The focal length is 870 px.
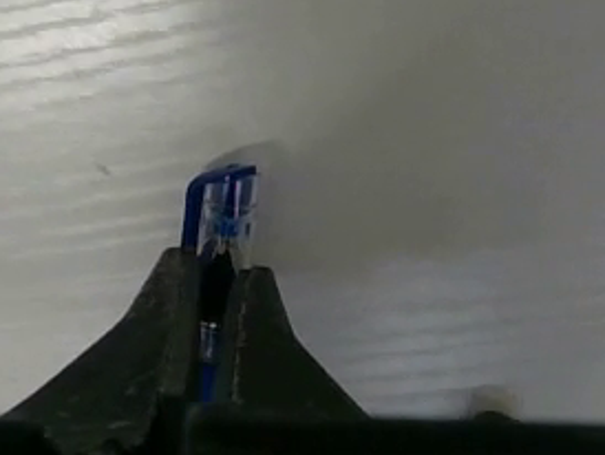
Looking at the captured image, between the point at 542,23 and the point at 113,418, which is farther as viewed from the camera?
the point at 542,23

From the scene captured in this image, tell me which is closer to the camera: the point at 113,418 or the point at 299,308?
the point at 113,418

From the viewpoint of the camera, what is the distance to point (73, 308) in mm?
165

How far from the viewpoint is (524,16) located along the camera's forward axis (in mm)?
139

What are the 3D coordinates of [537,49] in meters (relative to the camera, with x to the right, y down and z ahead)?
(0.038, -0.029, 0.141)

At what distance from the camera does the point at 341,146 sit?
0.490ft

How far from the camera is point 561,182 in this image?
0.149 m

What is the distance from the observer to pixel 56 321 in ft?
0.547

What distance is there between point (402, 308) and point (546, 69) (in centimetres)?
4.9

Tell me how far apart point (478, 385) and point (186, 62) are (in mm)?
80

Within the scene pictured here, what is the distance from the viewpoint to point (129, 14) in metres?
0.143

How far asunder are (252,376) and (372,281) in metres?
0.069

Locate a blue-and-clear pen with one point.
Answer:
[217,206]

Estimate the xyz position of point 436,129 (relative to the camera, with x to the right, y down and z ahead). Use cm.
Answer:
(2.2, -1.7, 14.7)

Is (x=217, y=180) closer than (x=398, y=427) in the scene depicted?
No

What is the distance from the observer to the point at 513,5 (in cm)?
13.8

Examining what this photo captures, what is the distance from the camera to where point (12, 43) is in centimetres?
14.6

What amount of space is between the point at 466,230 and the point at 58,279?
0.076 meters
